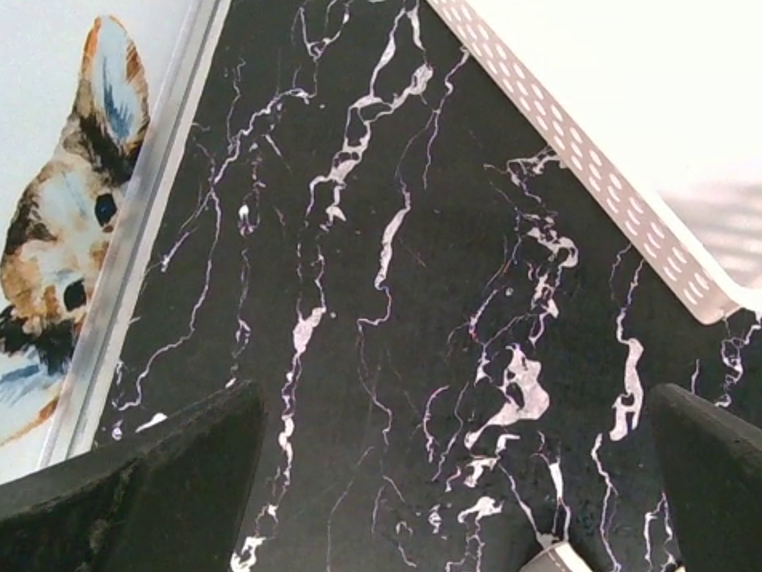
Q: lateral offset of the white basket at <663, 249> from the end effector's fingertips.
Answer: 9.3 cm right
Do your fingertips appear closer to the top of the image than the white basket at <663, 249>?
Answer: No
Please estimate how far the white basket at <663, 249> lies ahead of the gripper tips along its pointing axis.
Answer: About 12.7 cm
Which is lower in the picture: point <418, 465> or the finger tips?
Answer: Point <418, 465>
